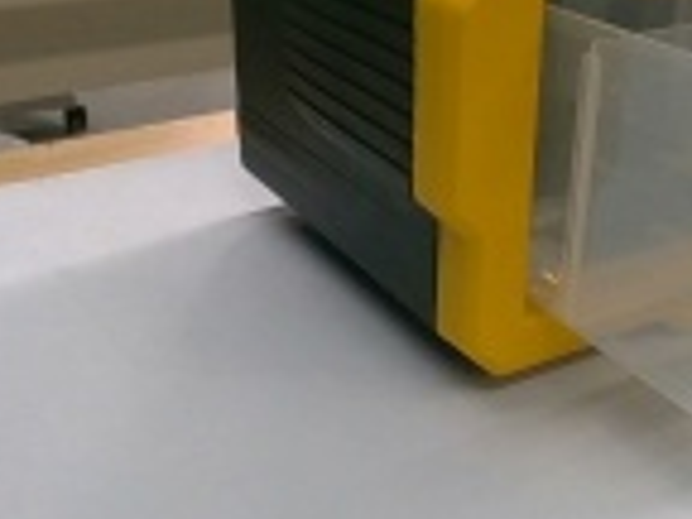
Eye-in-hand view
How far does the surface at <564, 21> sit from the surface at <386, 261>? Just about 9.4 centimeters.
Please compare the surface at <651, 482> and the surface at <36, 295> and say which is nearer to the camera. It's the surface at <651, 482>.
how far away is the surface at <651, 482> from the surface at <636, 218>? Close to 6.6 centimeters.
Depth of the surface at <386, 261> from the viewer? 29.8 centimeters from the camera.
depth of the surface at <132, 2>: Close to 143.9 centimeters.
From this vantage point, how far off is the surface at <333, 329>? The camera is 31.5 centimeters from the surface at <333, 329>.
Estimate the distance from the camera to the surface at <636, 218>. Roughly 23.2 centimeters from the viewpoint.
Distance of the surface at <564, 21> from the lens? It's roughly 23.1 centimeters from the lens.
